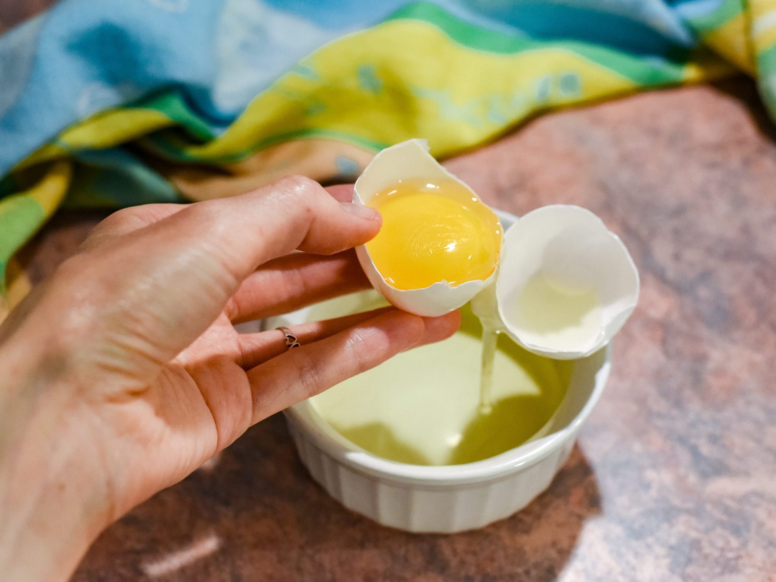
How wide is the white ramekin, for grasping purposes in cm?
9.5 centimeters
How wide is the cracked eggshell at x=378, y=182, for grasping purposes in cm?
4.0 centimeters
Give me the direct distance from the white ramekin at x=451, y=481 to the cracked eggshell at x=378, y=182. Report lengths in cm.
9.3 centimeters
